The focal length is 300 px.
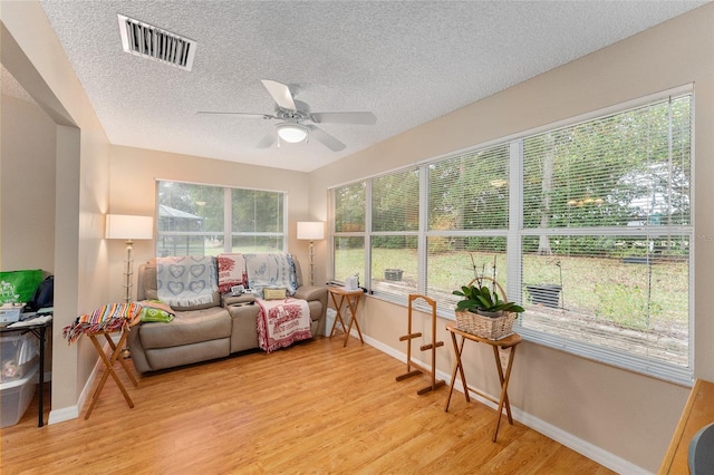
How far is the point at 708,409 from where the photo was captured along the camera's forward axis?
1143 millimetres

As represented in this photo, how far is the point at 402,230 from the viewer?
343 centimetres

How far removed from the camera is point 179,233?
414 centimetres

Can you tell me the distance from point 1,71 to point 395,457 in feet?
12.7

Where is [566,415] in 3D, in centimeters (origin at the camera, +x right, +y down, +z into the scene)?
(138, 117, 196)

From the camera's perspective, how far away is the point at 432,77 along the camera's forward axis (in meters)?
2.18

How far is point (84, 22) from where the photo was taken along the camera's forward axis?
1642 mm

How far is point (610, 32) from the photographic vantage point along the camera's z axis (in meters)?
1.72

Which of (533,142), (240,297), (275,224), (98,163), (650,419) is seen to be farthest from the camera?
(275,224)

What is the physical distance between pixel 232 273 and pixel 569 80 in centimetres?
398

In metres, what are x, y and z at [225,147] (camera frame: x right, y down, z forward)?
(-1.67, -1.14, 3.81)

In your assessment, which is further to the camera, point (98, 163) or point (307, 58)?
point (98, 163)

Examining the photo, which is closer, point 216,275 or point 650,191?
point 650,191

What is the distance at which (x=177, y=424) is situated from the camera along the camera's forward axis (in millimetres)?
2170

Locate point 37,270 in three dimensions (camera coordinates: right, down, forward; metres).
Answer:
(-2.79, 0.29, 2.61)

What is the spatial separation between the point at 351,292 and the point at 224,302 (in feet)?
5.10

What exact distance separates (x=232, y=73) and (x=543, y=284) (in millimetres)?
2699

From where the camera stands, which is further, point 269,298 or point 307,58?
point 269,298

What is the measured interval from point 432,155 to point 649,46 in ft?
5.22

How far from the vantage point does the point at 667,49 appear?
162 cm

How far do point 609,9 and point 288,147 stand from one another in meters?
3.14

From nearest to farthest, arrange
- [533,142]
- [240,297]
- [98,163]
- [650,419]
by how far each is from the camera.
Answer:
[650,419], [533,142], [98,163], [240,297]

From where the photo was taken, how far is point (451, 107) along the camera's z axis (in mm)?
2686
